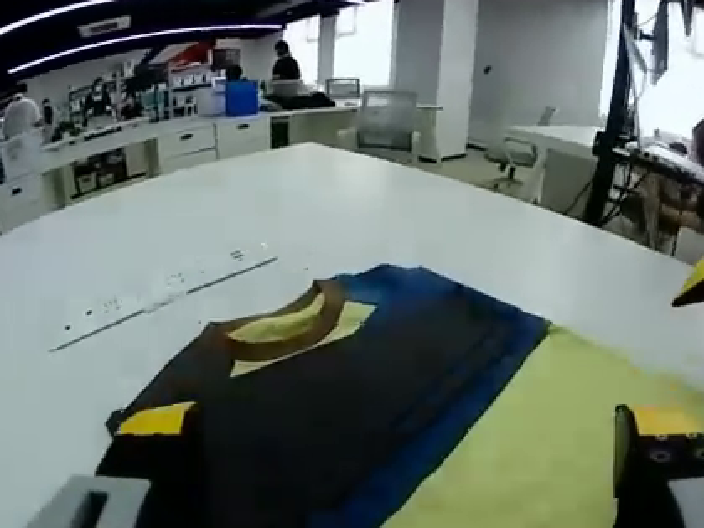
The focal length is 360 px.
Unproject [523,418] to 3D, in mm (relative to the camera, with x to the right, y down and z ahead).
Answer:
(113, 106, 204)

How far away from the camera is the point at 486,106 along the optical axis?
455.5cm

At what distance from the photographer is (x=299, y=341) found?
0.924 feet

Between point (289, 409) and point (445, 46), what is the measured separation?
452.4 cm

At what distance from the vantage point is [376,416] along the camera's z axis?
21.5 centimetres

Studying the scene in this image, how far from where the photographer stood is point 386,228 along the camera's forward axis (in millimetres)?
486

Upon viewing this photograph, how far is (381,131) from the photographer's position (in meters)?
2.70

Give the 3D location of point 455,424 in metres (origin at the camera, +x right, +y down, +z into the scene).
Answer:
(0.063, 0.104, 0.205)

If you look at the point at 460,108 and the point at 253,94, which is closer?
the point at 253,94

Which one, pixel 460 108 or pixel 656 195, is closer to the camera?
pixel 656 195

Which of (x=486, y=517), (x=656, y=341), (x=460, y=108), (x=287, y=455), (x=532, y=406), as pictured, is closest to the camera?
(x=486, y=517)

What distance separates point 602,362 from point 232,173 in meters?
0.78

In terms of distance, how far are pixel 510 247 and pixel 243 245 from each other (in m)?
0.35

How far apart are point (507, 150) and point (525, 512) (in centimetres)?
305.1

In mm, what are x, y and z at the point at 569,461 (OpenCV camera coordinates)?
(131, 127, 166)

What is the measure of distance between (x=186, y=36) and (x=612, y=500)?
770.2 centimetres

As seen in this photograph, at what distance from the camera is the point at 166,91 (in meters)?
4.57

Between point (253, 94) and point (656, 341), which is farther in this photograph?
point (253, 94)

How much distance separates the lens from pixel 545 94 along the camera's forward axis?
3823 millimetres

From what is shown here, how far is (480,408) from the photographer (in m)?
0.21

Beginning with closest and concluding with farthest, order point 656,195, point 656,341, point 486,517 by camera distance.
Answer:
point 486,517 < point 656,341 < point 656,195

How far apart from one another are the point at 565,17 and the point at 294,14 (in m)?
5.13

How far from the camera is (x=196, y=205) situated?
1.943ft
